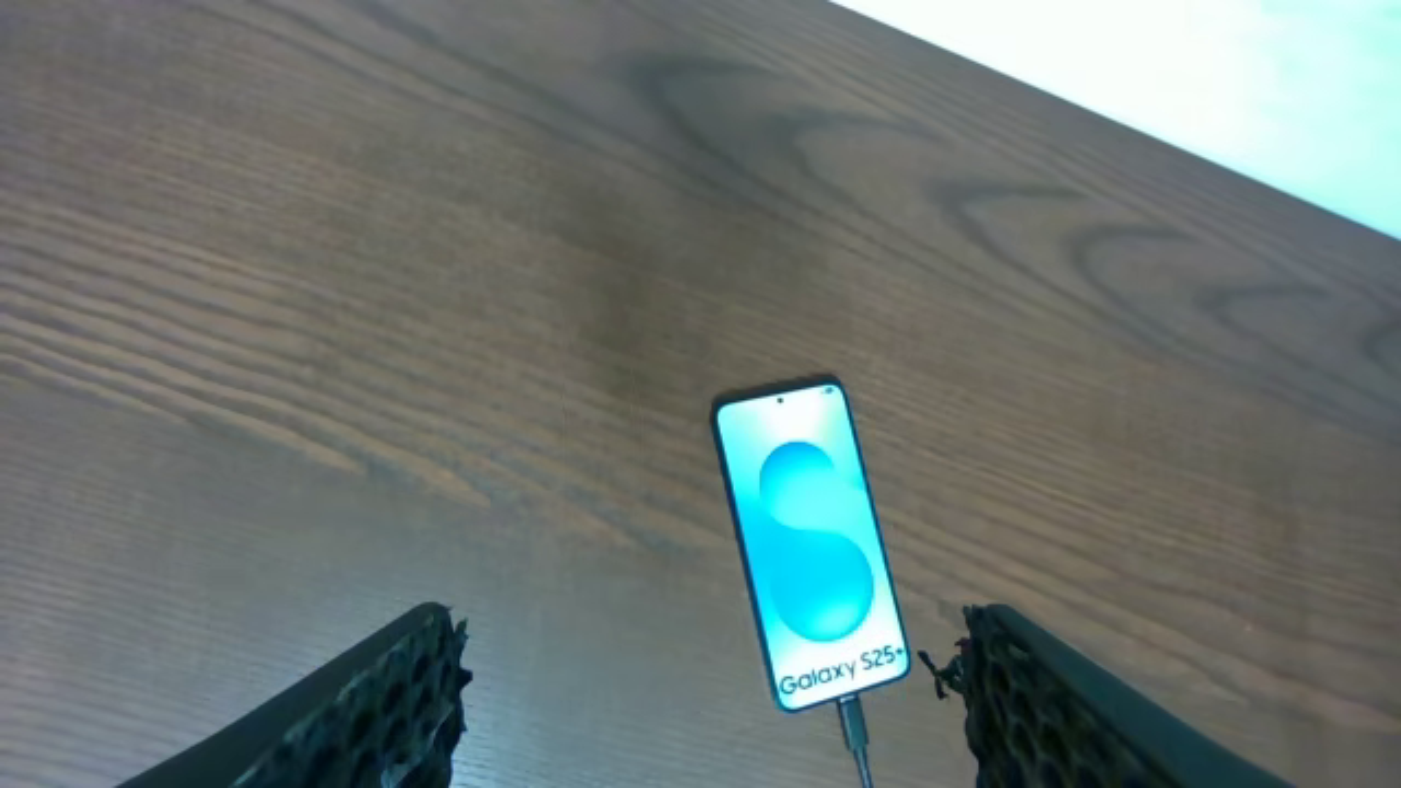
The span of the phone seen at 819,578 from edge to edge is 7cm.
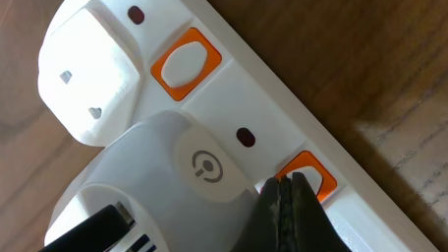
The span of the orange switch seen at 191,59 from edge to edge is 2cm.
